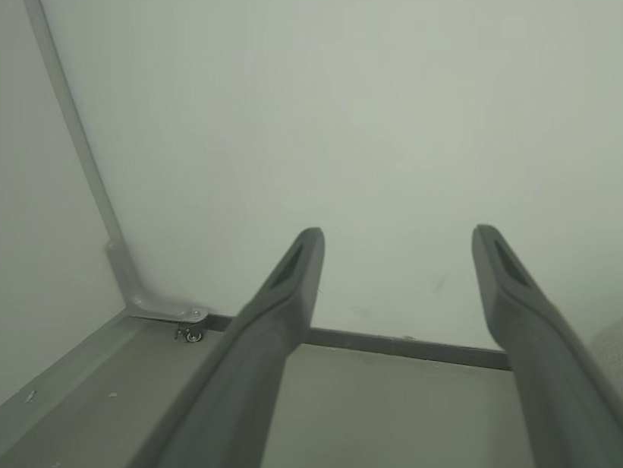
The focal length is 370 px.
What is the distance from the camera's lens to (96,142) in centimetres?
93.8

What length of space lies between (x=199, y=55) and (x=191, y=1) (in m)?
0.084

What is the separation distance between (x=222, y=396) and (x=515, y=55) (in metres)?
0.612

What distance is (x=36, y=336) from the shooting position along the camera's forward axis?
2.778 feet

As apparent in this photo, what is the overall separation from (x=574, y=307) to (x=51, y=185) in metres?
1.081

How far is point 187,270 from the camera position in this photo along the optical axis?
0.991 metres

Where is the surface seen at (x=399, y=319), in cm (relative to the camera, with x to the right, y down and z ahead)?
(19.3, 18.7, 79.9)

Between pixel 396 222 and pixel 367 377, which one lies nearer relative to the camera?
pixel 396 222

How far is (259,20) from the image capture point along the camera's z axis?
66.4cm

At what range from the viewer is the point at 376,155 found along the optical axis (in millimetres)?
670

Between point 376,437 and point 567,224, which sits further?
point 376,437

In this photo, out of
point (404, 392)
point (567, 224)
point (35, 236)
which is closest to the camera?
point (567, 224)

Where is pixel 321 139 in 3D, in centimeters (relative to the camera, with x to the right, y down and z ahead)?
(2.1, -17.1, 70.4)

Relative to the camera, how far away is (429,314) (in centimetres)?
76.4

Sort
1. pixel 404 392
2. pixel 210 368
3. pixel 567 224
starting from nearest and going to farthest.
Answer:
pixel 210 368, pixel 567 224, pixel 404 392

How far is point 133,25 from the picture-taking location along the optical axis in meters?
0.775

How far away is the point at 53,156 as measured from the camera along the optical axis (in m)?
0.891

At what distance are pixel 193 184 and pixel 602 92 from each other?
775 mm

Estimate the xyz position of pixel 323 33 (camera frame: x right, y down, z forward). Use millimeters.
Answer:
(22, -319, 624)

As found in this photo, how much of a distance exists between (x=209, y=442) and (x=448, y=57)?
61.8 cm

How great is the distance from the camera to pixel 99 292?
3.209 ft

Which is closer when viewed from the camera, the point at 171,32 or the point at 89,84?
the point at 171,32

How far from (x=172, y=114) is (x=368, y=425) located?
2.379ft
